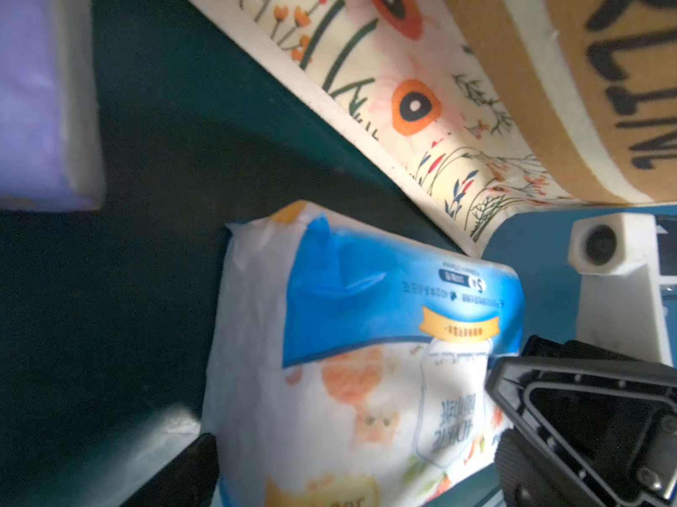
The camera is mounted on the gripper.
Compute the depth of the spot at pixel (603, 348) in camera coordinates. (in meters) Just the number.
0.146
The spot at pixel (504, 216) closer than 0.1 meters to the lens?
no
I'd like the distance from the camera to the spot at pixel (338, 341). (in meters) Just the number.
0.080
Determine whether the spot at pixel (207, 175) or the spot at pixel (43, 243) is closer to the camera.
spot at pixel (43, 243)
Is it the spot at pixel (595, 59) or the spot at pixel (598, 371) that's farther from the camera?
spot at pixel (598, 371)
